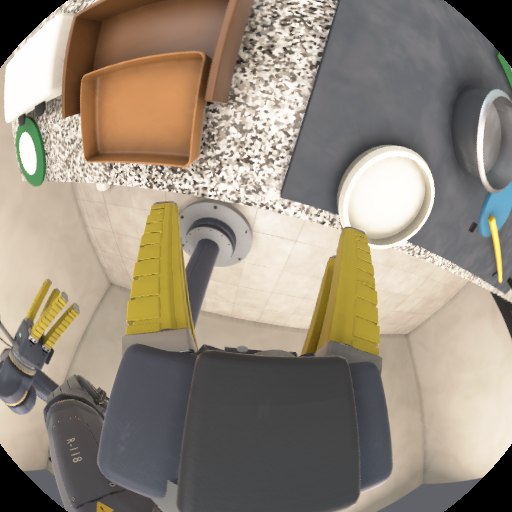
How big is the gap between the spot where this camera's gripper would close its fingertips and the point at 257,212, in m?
1.02

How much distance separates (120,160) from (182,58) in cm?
14.2

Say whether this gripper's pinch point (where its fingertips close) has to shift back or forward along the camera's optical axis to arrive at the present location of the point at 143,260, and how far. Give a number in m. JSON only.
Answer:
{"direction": "back", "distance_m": 0.067}

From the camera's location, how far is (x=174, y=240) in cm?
9.4

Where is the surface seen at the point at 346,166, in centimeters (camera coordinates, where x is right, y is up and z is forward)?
(10.5, 10.4, 18.9)

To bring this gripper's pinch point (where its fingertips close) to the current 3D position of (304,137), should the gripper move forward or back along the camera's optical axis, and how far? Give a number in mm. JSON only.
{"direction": "forward", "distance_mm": 28}

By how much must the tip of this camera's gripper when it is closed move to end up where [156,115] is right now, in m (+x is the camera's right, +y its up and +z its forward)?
(-0.122, 0.152, 0.018)

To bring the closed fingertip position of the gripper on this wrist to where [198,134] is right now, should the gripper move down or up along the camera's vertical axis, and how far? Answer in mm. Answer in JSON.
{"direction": "up", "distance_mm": 115}

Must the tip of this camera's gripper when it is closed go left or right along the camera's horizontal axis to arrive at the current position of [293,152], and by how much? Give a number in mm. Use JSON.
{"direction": "right", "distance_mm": 40}

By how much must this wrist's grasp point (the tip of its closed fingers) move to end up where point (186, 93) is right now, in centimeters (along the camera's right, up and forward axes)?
(-7.9, 16.3, 0.2)

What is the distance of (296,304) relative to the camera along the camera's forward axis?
1.77 meters

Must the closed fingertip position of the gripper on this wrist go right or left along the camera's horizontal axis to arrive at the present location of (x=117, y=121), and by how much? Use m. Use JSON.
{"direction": "left", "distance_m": 0.187}

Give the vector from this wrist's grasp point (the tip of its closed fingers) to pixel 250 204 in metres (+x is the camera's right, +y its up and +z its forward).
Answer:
(-0.010, 0.054, 0.108)

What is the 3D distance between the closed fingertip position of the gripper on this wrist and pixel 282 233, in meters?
1.10

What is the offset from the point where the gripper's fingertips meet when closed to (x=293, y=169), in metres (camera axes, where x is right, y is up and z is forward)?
(0.040, 0.083, 0.055)

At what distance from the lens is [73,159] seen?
198 mm

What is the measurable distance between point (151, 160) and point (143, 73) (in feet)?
0.39

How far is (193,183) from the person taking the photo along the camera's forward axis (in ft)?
0.78

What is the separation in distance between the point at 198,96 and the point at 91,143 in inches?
7.24

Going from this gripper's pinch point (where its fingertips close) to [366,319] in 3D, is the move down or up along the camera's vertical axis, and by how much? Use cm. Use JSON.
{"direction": "down", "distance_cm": 4.3}
